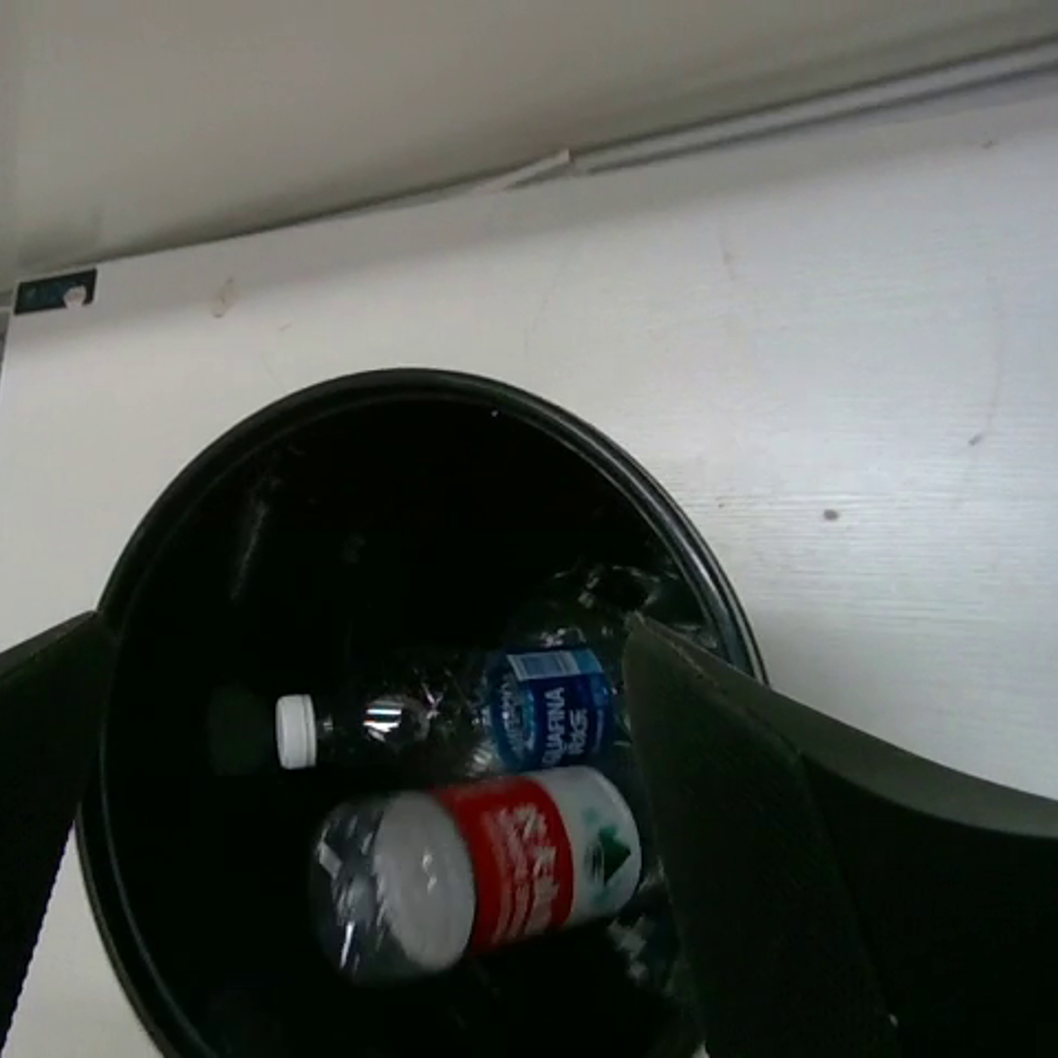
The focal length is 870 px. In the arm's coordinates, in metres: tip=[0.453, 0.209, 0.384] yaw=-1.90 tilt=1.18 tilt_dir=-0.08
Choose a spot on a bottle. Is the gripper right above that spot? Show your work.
Bottle: pixel (428, 880)
Where the gripper would land: (732, 708)
Error right in the picture: about -0.082 m
Error up in the picture: about -0.069 m
Picture right, in the arm's axes = (cos(yaw), sin(yaw)) = (cos(-1.90), sin(-1.90)) = (-0.323, -0.946)
Picture up, in the arm's axes = (-sin(yaw), cos(yaw)) = (0.946, -0.323)
Move = error right * picture right + error up * picture up = -0.082 * (-0.323, -0.946) + (-0.069) * (0.946, -0.323) = (-0.039, 0.100) m
Goal = tip + move = (0.453, 0.209) + (-0.039, 0.100) = (0.414, 0.309) m
Distance to move = sqrt((-0.039)^2 + 0.100^2) = 0.107 m
Lined up (within 0.02 m)? 0.107 >= 0.02, so no
